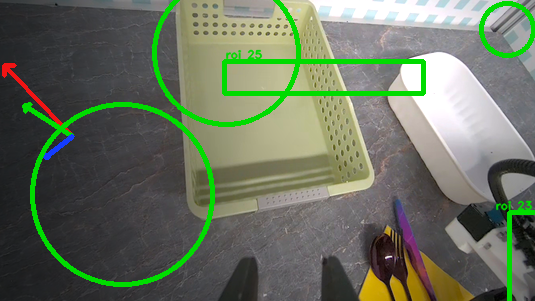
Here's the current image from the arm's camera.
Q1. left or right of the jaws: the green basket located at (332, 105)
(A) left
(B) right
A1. (B)

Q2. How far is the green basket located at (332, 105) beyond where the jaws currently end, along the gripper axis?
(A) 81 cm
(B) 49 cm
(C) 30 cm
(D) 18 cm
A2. (C)

